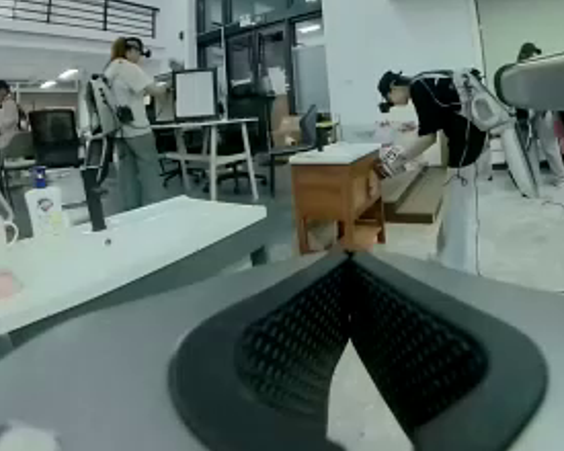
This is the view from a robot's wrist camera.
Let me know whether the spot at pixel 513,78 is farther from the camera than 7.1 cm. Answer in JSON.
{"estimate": true}
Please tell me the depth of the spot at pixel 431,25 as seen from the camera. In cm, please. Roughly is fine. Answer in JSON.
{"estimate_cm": 328}
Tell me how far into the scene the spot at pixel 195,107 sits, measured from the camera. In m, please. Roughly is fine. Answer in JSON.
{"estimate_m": 2.55}
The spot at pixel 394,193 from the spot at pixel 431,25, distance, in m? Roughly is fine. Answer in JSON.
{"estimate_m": 2.56}
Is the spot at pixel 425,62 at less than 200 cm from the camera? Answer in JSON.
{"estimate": false}
